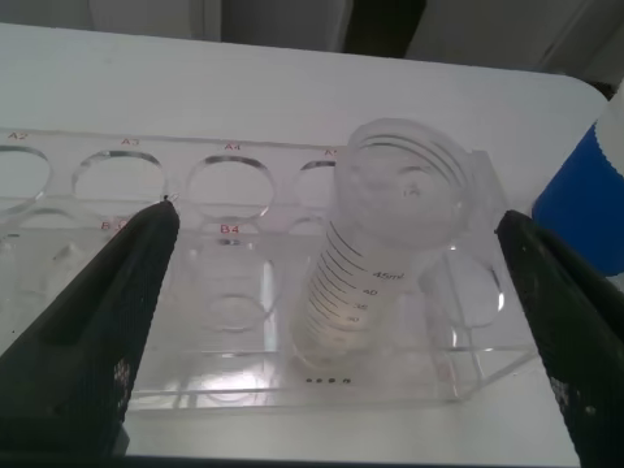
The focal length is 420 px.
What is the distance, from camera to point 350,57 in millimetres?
309

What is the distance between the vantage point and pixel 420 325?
19.3 cm

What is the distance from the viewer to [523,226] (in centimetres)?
11.1

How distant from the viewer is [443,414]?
0.178 metres

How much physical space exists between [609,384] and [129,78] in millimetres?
271

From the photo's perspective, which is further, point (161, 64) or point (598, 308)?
point (161, 64)

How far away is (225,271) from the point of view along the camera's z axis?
17.5 centimetres

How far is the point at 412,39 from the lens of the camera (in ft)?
4.207

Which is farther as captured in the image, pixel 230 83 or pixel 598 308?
pixel 230 83

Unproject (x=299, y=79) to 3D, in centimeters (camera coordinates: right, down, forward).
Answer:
(-0.8, -10.4, 28.4)

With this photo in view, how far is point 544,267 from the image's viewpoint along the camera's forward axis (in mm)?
100

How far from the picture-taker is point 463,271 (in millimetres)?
169

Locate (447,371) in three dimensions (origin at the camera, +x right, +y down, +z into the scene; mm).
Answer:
(60, 61, 187)

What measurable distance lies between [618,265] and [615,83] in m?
1.777

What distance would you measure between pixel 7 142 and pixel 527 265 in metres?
0.164

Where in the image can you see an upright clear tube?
(377, 247)

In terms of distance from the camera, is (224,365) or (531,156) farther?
(531,156)

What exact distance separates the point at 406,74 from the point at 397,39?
119.3 cm
